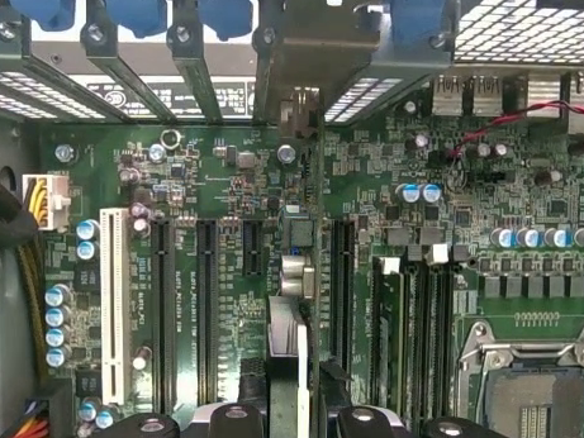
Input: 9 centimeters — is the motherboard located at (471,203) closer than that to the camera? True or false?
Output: False.
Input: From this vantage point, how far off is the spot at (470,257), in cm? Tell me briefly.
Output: Roughly 23.6 centimeters from the viewpoint.
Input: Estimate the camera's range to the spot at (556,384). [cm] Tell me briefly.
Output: Somewhere near 24.3 centimeters.
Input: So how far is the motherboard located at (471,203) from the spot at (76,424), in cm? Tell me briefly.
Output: They're about 20.8 centimeters apart.
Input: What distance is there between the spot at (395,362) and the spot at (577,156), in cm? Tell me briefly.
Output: Somewhere around 13.0 centimeters.
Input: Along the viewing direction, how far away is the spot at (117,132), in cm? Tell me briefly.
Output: I'd say 22.1 centimeters.
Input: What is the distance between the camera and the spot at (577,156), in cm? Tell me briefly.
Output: It's roughly 24.1 centimeters from the lens.
